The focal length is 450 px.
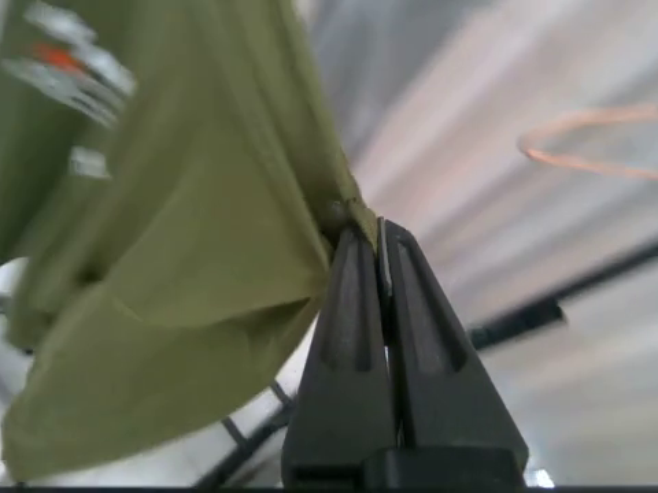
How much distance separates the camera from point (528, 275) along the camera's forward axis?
1.165m

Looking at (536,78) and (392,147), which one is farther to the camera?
(392,147)

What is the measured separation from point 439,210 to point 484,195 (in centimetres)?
13.9

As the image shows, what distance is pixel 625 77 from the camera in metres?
0.867

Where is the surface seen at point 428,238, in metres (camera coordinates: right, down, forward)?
(0.285, -0.022, 1.268)

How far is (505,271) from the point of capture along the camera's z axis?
1.193 metres

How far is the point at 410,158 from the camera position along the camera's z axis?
48.45 inches

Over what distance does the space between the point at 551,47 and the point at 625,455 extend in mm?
1074

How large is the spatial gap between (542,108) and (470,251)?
0.411 m

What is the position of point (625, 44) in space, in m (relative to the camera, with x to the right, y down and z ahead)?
(0.581, -0.396, 0.847)

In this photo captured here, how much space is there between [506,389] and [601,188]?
0.680 m

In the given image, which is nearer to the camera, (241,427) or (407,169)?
(241,427)

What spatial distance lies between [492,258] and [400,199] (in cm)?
30.7

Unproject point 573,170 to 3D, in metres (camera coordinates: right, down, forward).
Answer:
(0.556, -0.173, 0.993)

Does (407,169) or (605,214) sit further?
(407,169)

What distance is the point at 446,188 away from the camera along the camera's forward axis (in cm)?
120.1

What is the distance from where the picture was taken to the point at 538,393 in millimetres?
1283

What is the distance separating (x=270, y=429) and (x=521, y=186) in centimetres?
81.4

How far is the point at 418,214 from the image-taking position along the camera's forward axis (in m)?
1.282

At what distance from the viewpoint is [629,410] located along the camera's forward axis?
3.679 feet

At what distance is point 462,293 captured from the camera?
51.00 inches
